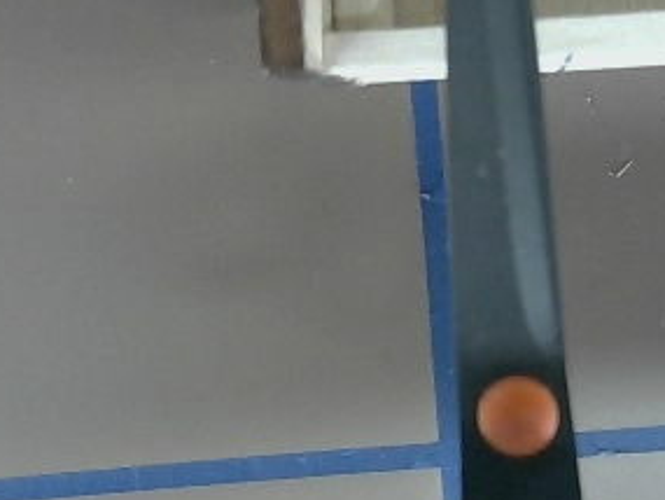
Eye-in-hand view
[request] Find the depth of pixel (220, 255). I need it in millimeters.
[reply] 402 mm.
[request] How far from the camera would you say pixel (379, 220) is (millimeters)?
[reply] 399 mm.
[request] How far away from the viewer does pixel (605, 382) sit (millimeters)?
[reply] 400 mm.
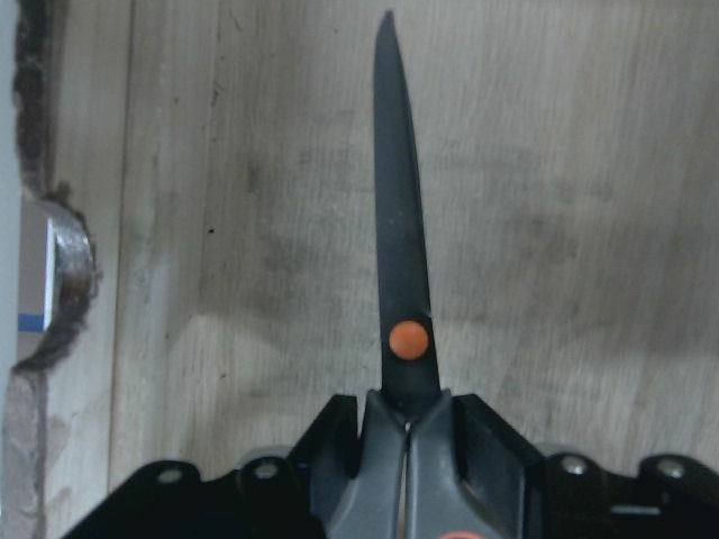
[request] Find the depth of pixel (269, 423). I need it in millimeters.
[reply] 181 mm.
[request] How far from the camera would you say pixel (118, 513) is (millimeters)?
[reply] 89 mm.
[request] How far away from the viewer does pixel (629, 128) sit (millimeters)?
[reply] 167 mm.
